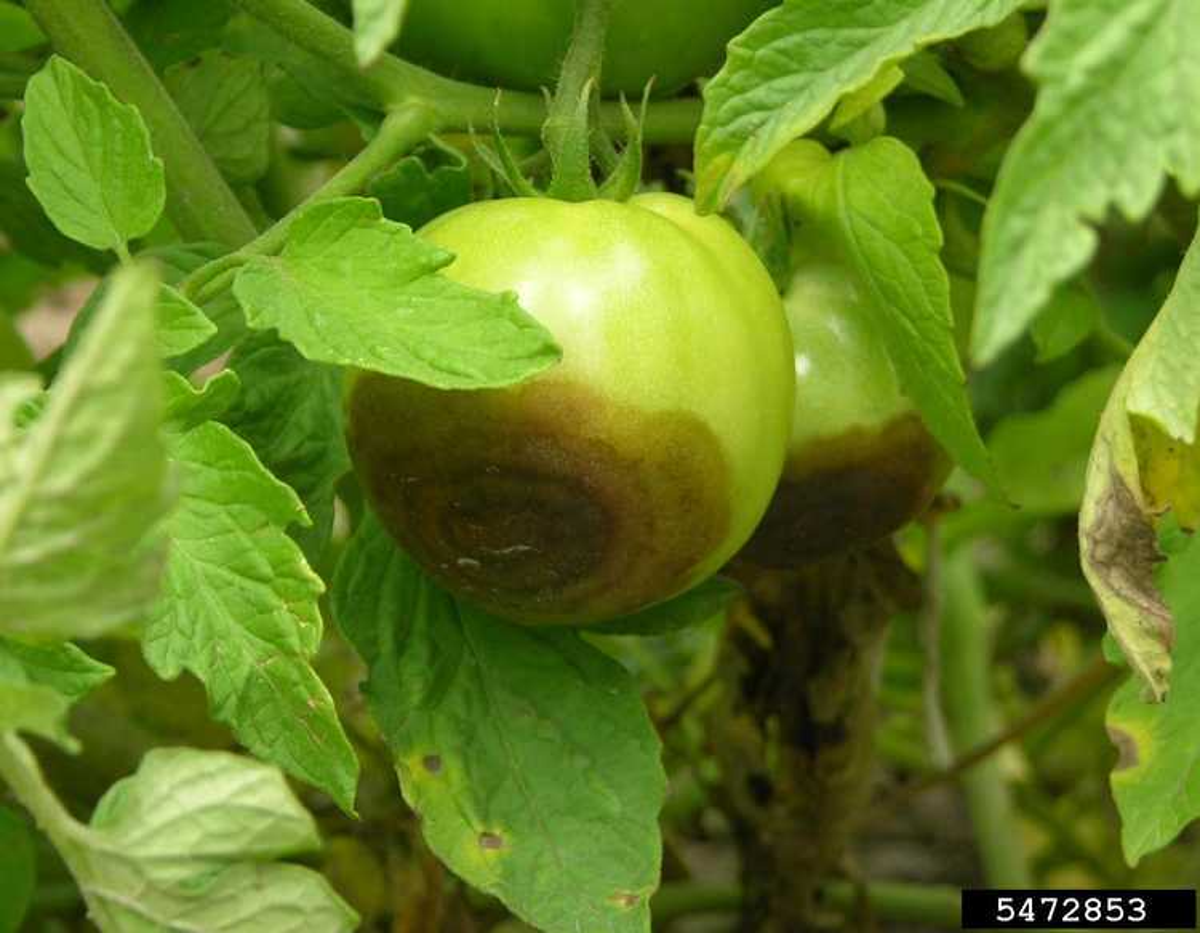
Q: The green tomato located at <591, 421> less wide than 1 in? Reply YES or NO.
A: NO
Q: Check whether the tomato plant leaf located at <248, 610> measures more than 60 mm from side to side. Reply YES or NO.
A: NO
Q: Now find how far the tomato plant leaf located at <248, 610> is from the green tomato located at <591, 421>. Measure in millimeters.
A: Around 60 mm.
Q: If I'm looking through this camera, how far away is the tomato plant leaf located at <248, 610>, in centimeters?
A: That's 43.3 cm.
